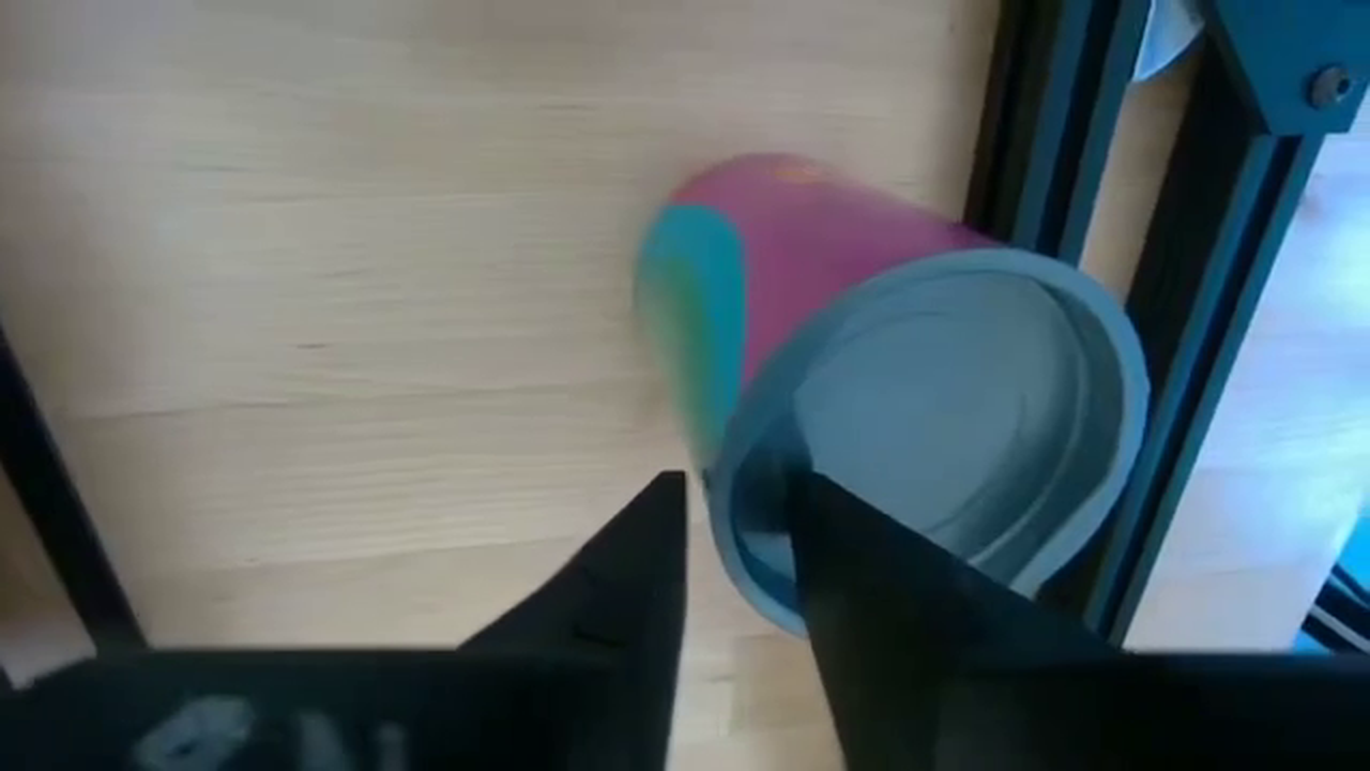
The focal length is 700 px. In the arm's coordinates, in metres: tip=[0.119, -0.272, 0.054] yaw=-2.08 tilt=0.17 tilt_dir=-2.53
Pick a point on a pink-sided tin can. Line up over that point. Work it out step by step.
Pink-sided tin can: pixel (910, 407)
Going straight down, the gripper lands at: (750, 498)
Gap right in the picture ≈ 0.027 m
Gap up in the picture ≈ 0.012 m
Picture right, in the arm's axes = (cos(yaw), sin(yaw)) = (cos(-2.08), sin(-2.08)) = (-0.487, -0.873)
Picture up, in the arm's axes = (-sin(yaw), cos(yaw)) = (0.873, -0.487)
Move = gap right × picture right + gap up × picture up = 0.027 × (-0.487, -0.873) + 0.012 × (0.873, -0.487) = (-0.003, -0.029) m
Target = tip + move = (0.119, -0.272) + (-0.003, -0.029) = (0.116, -0.301) m
Distance to move = √((-0.003)² + (-0.029)²) = 0.029 m
Lined up to begin with (within 0.02 m)? 0.029 ≥ 0.02, so no
